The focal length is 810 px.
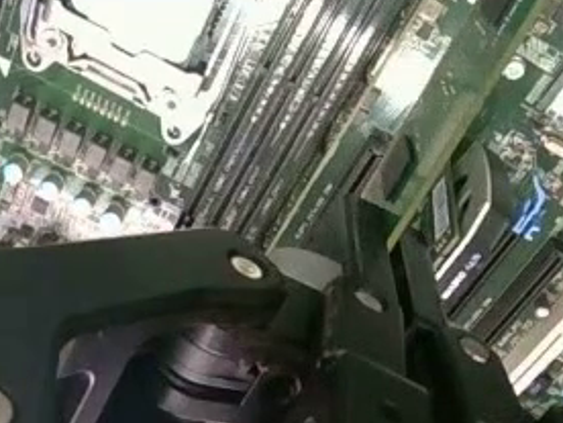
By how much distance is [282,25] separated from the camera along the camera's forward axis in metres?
0.283

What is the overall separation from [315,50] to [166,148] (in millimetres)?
70

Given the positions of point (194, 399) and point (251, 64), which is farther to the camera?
point (251, 64)

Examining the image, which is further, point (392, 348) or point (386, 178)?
point (386, 178)

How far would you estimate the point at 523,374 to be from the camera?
0.326 meters

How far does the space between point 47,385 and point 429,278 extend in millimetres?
86

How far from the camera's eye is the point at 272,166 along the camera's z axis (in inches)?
12.11

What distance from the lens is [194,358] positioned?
0.113 m

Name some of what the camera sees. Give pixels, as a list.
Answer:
- ram (453, 74)

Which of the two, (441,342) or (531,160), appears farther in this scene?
(531,160)

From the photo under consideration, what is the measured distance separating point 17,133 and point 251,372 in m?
0.228

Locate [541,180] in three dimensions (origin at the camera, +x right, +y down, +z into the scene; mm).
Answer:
(94, -11, 292)

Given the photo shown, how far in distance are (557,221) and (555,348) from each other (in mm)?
51

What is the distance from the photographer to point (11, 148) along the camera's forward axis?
323 mm

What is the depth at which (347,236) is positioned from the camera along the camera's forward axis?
14.9 centimetres

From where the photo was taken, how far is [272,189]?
0.314 m

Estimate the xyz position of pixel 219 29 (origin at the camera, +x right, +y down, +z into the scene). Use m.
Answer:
(-0.021, -0.061, 0.284)

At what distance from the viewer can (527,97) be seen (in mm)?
285
